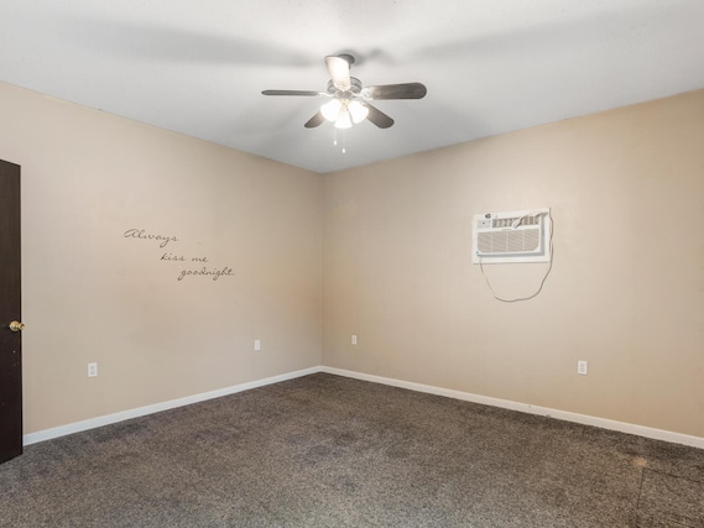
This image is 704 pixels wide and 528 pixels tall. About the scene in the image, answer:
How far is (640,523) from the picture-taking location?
6.54 feet

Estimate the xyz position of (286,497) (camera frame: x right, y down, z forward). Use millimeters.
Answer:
(-353, 1257, 2169)

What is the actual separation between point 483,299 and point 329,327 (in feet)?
6.56

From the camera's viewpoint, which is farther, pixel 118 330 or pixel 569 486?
pixel 118 330

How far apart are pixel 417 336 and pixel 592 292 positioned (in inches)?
66.4

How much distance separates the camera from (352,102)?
2.58 m

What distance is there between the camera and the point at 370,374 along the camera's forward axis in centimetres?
469

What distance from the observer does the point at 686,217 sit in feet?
9.77

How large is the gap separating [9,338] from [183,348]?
4.50 ft

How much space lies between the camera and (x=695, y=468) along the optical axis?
257 cm

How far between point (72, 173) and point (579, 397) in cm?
440

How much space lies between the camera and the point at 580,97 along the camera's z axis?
10.0 feet

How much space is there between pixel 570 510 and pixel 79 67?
12.6ft

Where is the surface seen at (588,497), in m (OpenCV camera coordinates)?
(1.27, 1.26, 2.21)

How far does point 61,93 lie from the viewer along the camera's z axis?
291cm

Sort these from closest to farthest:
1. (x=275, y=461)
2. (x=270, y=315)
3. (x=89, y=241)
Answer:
(x=275, y=461), (x=89, y=241), (x=270, y=315)

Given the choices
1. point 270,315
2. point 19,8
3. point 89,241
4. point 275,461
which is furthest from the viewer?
point 270,315

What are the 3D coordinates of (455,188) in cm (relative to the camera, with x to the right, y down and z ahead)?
(104, -76, 409)

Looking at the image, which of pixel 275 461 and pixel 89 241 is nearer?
pixel 275 461

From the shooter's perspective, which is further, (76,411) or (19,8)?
(76,411)

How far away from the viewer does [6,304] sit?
101 inches

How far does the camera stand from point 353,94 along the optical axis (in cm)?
252

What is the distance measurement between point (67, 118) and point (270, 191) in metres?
1.99
